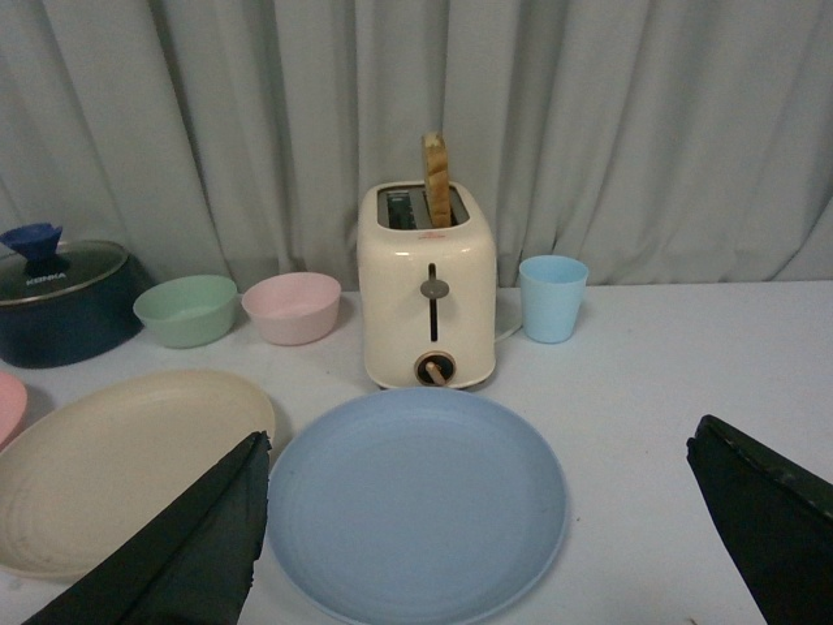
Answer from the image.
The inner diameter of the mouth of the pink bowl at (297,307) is 4 inches.
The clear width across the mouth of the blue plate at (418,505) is 8 inches.
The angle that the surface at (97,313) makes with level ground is 88°.
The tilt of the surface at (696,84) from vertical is 2°.
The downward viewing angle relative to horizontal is 29°.
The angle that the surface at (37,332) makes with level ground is 85°.
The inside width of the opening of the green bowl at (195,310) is 4 inches.
